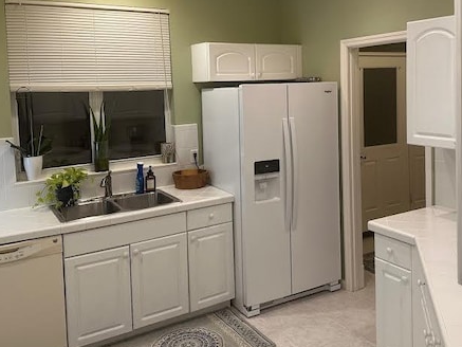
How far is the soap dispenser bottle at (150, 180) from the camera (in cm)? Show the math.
Opposite edges: (150, 166), (150, 192)
Physical size ≈ 20.9 cm
Size in the image = 192 − 166 = 26 px
Focal length ≈ 490 px
Distance = focal length × physical size ÷ size in the image = 490 × 20.9 ÷ 26 = 393.9 cm
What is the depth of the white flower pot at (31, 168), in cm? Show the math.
Opposite edges: (32, 156), (32, 180)
Physical size ≈ 17.2 cm
Size in the image = 180 − 156 = 24 px
Distance = focal length × physical size ÷ size in the image = 490 × 17.2 ÷ 24 = 351.2 cm
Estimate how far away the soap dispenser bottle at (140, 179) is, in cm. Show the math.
Opposite edges: (140, 162), (140, 193)
Physical size ≈ 24.3 cm
Size in the image = 193 − 162 = 31 px
Distance = focal length × physical size ÷ size in the image = 490 × 24.3 ÷ 31 = 384.1 cm
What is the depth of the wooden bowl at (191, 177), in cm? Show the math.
Opposite edges: (172, 179), (210, 177)
Physical size ≈ 30.2 cm
Size in the image = √((210 − 172)² + (179 − 177)²) = 38 px
Distance = focal length × physical size ÷ size in the image = 490 × 30.2 ÷ 38 = 389.4 cm
